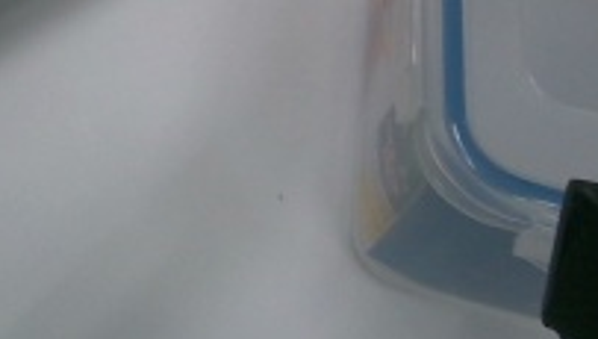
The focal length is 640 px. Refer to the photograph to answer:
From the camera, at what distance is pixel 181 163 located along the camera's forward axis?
19.7 centimetres

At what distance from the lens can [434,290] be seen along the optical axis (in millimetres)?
204

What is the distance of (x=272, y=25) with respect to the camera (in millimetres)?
237

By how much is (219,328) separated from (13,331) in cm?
5.6

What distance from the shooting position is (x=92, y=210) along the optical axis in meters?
0.18

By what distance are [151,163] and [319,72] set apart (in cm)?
7.2

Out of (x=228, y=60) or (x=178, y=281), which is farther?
(x=228, y=60)

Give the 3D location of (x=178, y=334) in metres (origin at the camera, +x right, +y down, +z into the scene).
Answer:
(-0.033, 0.045, 0.172)

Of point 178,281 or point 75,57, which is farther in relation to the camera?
point 75,57

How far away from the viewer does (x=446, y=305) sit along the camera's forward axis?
0.20 metres

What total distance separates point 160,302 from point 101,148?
0.169 feet

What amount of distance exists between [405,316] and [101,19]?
13.8cm

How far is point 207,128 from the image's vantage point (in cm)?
20.7

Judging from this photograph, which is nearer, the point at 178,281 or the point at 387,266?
the point at 178,281

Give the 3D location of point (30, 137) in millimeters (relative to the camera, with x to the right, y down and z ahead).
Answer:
(-82, -10, 185)

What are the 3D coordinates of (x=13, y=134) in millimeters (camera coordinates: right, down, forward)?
(-87, -11, 184)

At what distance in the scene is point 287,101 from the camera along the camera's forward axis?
8.74 inches

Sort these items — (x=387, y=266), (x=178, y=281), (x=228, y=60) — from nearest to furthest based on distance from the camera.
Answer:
1. (x=178, y=281)
2. (x=387, y=266)
3. (x=228, y=60)

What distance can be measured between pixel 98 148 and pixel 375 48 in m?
0.11

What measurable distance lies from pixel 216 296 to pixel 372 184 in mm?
58

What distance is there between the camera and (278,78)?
22.6 cm

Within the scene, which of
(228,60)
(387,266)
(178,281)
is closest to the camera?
(178,281)

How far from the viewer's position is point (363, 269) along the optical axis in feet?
0.66
